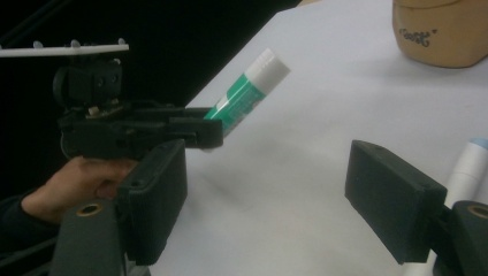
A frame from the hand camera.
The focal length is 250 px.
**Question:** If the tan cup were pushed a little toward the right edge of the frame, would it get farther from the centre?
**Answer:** Yes.

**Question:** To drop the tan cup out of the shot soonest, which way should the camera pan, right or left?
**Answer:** Left.

